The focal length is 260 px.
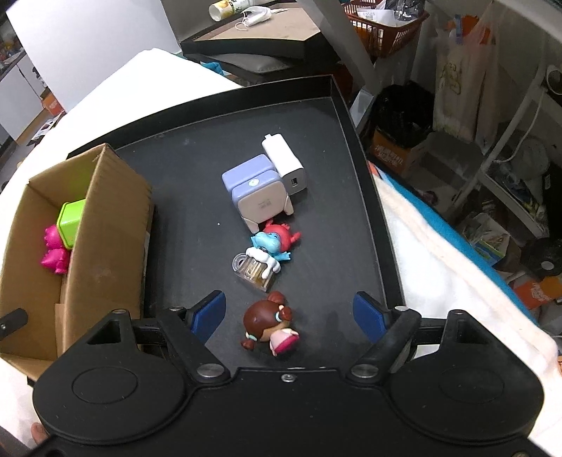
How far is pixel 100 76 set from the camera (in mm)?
1034

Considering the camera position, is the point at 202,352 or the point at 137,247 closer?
the point at 202,352

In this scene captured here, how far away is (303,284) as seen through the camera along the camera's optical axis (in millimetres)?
217

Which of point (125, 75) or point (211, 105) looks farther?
point (125, 75)

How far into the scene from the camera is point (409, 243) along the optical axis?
0.214m

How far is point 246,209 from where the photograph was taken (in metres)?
0.210

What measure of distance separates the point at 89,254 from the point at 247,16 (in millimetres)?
753

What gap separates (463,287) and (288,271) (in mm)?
156

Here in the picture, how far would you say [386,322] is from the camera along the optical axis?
92 millimetres

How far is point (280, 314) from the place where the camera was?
0.179 metres

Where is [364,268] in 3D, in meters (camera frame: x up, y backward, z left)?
(-0.030, -0.218, -0.065)

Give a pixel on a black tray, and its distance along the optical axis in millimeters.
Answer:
(355, 148), 243 millimeters

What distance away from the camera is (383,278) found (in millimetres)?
210

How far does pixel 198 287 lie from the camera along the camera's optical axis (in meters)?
0.225

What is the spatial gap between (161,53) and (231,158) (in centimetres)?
47.4

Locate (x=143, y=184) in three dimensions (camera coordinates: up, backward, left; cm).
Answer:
(4.7, -22.3, 14.1)

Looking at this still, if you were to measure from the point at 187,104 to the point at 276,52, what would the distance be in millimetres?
224
